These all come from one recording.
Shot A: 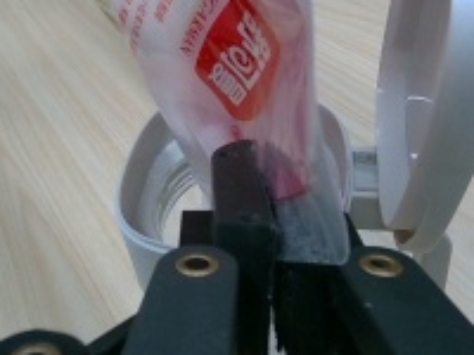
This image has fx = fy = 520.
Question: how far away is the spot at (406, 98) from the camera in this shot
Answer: about 16.8 cm

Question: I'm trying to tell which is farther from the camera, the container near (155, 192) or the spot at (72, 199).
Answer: the spot at (72, 199)

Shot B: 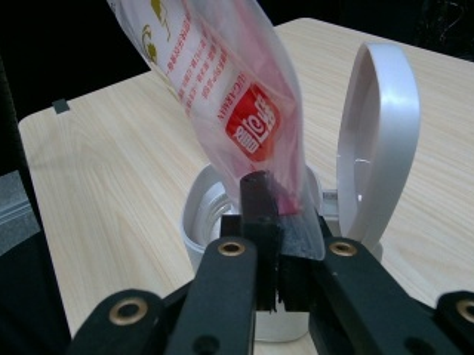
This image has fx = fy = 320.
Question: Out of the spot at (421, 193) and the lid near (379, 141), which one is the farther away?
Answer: the spot at (421, 193)

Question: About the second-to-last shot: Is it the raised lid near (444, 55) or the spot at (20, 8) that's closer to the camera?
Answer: the raised lid near (444, 55)

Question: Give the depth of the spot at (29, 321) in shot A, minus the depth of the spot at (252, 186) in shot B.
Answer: 15.0 cm

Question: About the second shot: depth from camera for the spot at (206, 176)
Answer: about 19.9 cm

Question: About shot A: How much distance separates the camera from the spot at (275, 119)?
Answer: about 9.4 cm

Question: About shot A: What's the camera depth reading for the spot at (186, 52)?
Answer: about 12.1 cm

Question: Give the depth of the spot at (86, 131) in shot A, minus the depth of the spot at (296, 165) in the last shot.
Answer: 26.5 cm

